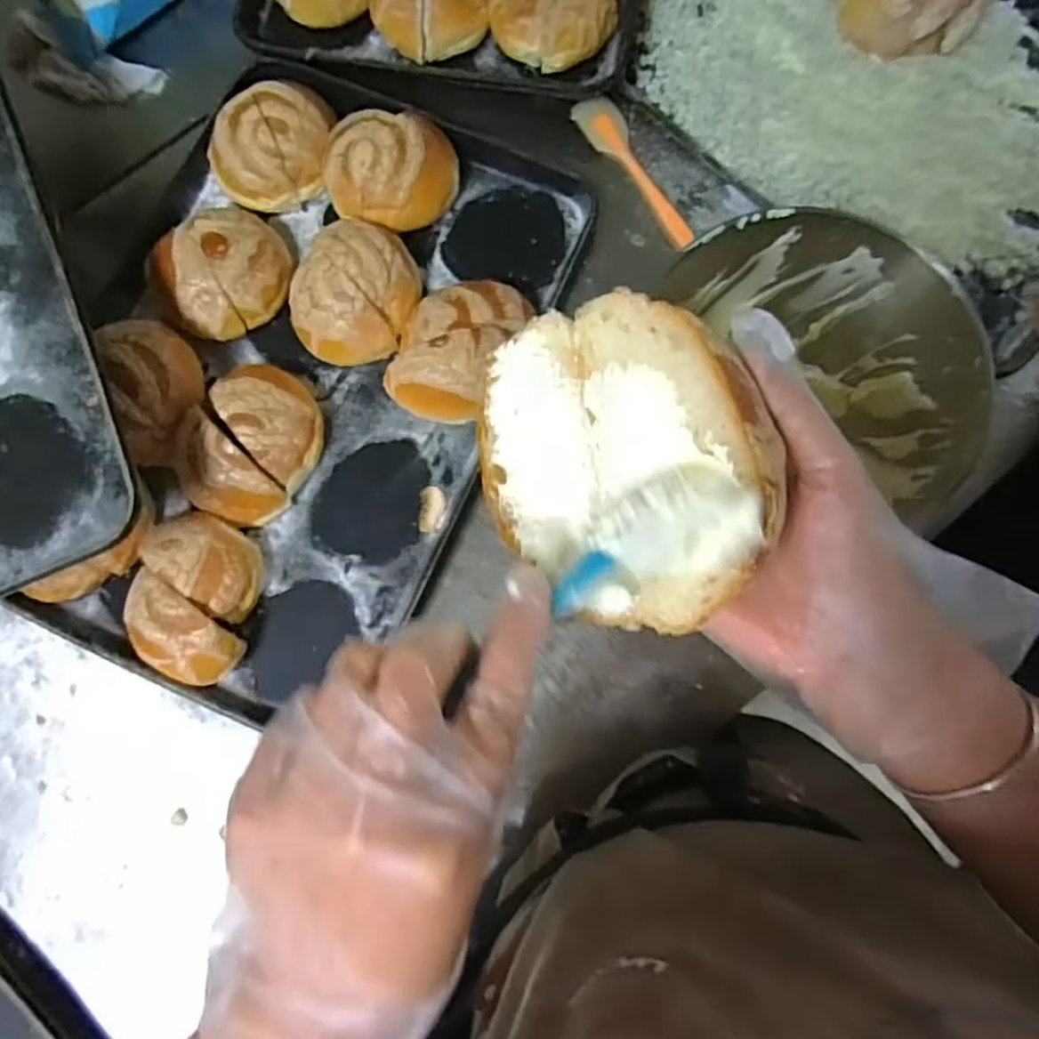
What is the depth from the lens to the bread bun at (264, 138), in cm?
67.7
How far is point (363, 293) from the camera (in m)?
0.621
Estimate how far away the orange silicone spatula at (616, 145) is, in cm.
69.8
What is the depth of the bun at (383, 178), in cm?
67.3
